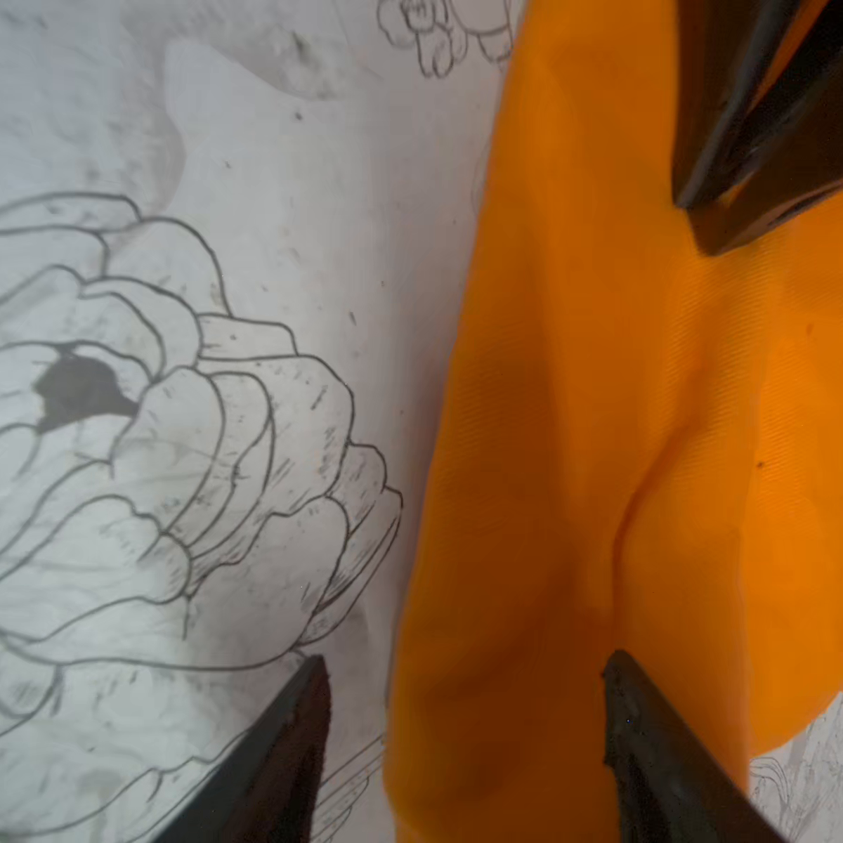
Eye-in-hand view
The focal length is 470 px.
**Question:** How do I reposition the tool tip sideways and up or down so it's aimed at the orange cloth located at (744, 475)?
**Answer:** Move the gripper 79 mm right and 11 mm up.

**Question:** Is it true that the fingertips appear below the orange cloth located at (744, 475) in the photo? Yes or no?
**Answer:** Yes.

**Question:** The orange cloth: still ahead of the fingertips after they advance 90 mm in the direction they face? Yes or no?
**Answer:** no

